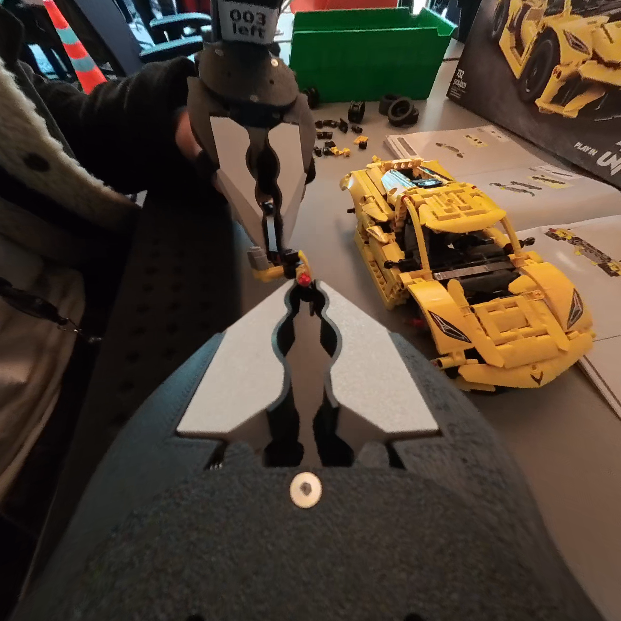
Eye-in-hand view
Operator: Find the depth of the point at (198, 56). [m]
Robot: 0.185
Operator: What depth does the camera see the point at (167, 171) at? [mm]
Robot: 297
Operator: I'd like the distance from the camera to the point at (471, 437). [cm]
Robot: 6.2
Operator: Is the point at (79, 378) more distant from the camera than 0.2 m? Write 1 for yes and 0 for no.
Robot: 1
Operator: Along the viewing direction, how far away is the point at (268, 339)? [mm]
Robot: 92
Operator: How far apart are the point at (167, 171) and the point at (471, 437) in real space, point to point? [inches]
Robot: 14.3
